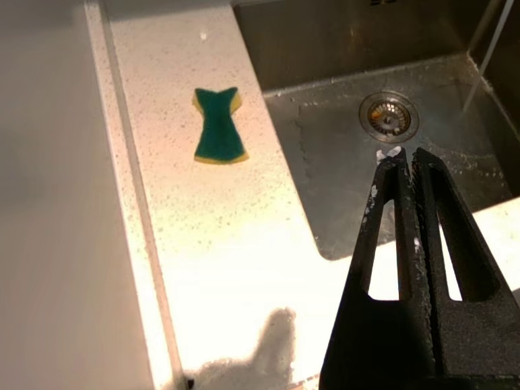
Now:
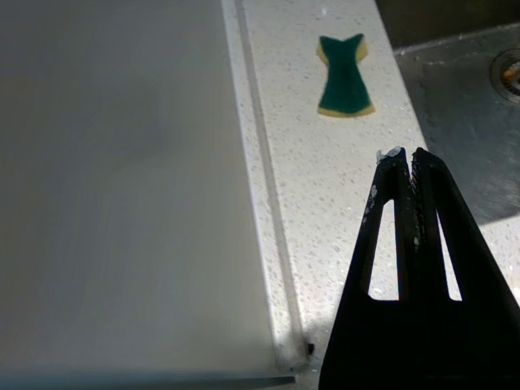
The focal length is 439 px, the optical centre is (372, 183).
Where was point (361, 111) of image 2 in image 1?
[236, 158]
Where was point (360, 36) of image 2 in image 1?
[233, 89]
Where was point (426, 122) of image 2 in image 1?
[300, 161]
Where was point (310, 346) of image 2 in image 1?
[189, 382]
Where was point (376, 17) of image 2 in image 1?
[250, 70]
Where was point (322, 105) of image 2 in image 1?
[198, 153]
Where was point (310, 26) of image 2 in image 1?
[185, 76]
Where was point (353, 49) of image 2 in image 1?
[227, 101]
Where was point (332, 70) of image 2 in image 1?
[207, 120]
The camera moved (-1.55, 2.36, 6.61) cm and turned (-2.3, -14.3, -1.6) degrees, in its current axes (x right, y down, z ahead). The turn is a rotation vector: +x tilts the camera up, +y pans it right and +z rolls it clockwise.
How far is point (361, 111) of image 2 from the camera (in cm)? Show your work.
In image 1: (236, 158)
Lens distortion: small
With the camera's turn undone = (236, 158) rotated by (2.3, 14.3, 1.6) degrees = (350, 140)
Parallax in y = 140 - 111 = 29 px
Pixels from centre = 140 - 183 = -43 px
Depth = (focal length * move down - pixels from centre * move ahead) / parallax = (439 * 2.36 - (-43) * 6.61) / 29 = (1036.04 - (-284.23)) / 29 = 1320.27 / 29 = 45.5 cm
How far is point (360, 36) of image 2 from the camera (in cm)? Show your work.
In image 1: (233, 89)
Lens distortion: small
With the camera's turn undone = (233, 89) rotated by (2.3, 14.3, 1.6) degrees = (349, 73)
Parallax in y = 73 - 36 = 37 px
Pixels from centre = 73 - 183 = -110 px
Depth = (focal length * move down - pixels from centre * move ahead) / parallax = (439 * 2.36 - (-110) * 6.61) / 37 = (1036.04 - (-727.1)) / 37 = 1763.14 / 37 = 47.7 cm
